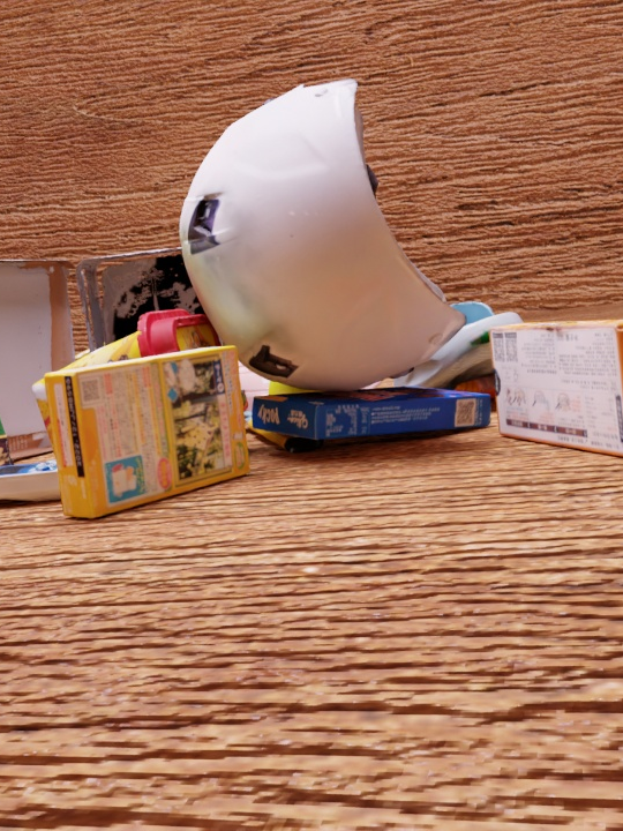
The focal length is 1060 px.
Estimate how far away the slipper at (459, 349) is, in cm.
96.5
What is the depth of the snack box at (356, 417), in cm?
77.8
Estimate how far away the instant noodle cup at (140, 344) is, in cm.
79.1
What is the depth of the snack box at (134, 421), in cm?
65.9
